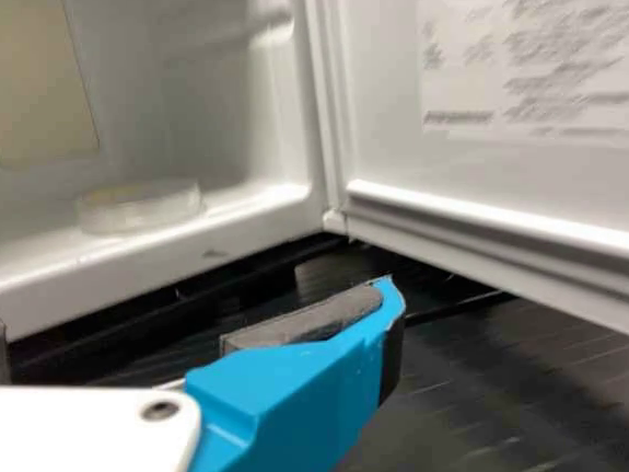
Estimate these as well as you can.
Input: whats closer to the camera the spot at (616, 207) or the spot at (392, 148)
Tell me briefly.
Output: The spot at (616, 207), it seems.
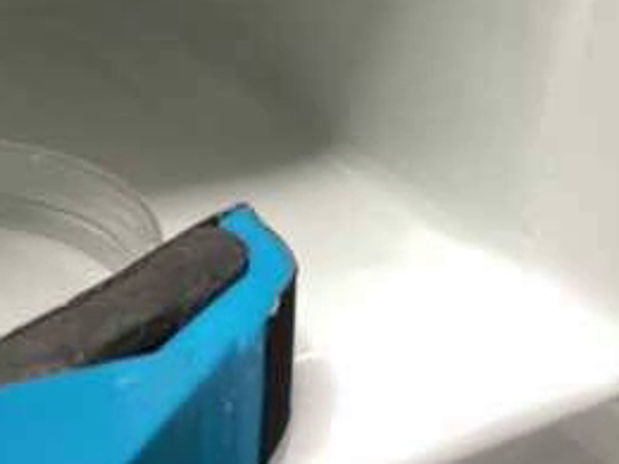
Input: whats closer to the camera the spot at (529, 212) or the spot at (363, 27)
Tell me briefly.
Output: The spot at (529, 212), it seems.
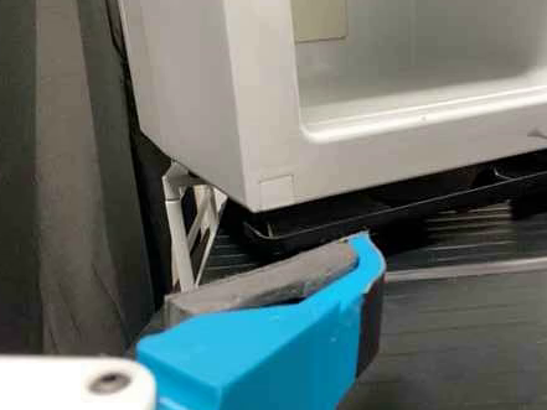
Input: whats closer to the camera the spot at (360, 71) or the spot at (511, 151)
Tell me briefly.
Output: The spot at (511, 151), it seems.
